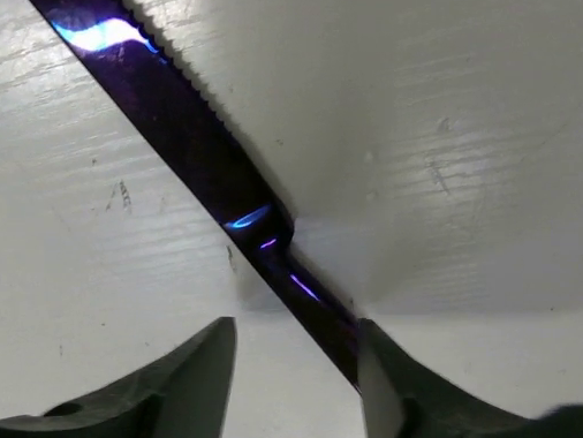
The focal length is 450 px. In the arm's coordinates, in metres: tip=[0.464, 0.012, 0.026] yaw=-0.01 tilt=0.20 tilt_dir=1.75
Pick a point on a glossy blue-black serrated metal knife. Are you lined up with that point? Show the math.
Glossy blue-black serrated metal knife: at (100, 30)
Spot straight below the gripper: (295, 313)
Offset right in the image ≈ -0.041 m
Offset up in the image ≈ 0.088 m
Image right, in the arm's axes = (cos(yaw), sin(yaw)) = (cos(-0.01), sin(-0.01)) = (1.000, -0.010)
Image up, in the arm's axes = (-sin(yaw), cos(yaw)) = (0.010, 1.000)
Move = offset right * image right + offset up * image up = -0.041 * (1.000, -0.010) + 0.088 * (0.010, 1.000) = (-0.040, 0.088) m
Goal = tip + move = (0.464, 0.012) + (-0.040, 0.088) = (0.424, 0.100) m
Distance to move = sqrt((-0.040)^2 + 0.088^2) = 0.097 m
Lined up (within 0.02 m)? 0.097 >= 0.02, so no
